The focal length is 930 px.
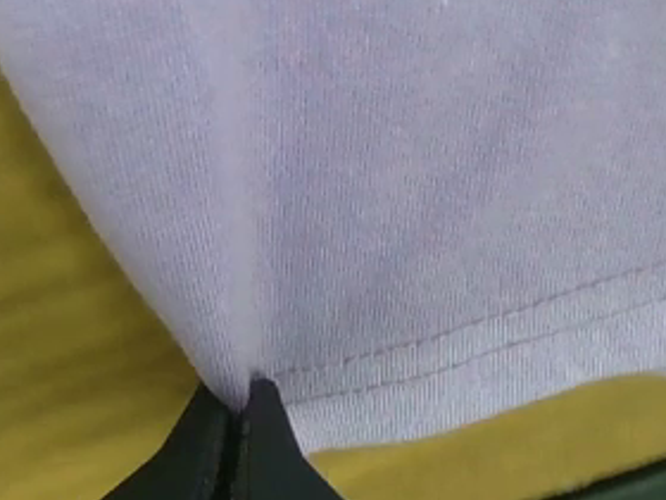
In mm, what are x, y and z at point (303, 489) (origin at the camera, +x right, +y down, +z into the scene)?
(-3, 25, 97)

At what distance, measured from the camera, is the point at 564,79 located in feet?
0.425

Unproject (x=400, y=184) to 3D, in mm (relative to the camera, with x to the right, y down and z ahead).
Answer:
(10, -9, 134)

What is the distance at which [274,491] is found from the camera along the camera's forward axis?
96 mm

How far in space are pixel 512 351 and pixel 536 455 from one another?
36 millimetres

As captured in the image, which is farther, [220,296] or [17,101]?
[220,296]

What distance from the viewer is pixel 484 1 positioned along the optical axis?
120mm

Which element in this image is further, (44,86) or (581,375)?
(581,375)

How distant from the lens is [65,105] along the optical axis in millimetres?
114

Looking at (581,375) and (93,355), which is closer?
(93,355)

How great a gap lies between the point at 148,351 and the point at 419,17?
0.211 ft

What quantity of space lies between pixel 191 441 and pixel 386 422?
0.182 feet

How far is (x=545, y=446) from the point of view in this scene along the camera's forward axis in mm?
184

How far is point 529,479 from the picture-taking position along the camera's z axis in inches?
7.48

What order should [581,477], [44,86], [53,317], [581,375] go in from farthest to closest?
[581,477]
[581,375]
[53,317]
[44,86]

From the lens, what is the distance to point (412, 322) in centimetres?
15.2

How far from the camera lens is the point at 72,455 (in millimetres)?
153

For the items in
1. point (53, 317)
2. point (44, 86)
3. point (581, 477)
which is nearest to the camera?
point (44, 86)

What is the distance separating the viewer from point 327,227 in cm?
13.7

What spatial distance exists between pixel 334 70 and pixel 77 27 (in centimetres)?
3.3

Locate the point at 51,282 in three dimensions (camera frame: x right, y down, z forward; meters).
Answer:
(-0.040, 0.005, 0.130)

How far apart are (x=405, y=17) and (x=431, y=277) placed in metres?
0.044

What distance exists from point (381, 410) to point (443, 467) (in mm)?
29
